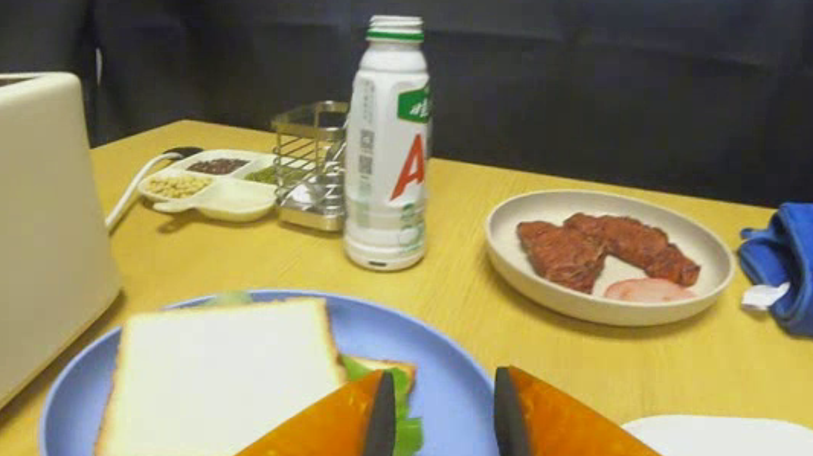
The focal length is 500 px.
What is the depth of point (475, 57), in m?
0.666
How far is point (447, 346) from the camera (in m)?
0.246
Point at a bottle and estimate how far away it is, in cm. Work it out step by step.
Position in the image: (386, 148)
Opposite edges: (347, 141), (429, 144)
Span in pixels = sqrt((429 - 347)^2 + (144 - 141)^2) = 82 px
Real span ≈ 5.9 cm
Distance = focal length * real span / span in pixels = 500 * 5.9 / 82 = 36.0 cm
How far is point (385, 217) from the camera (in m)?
0.371
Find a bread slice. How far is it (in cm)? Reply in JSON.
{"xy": [223, 369], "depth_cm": 16.4}
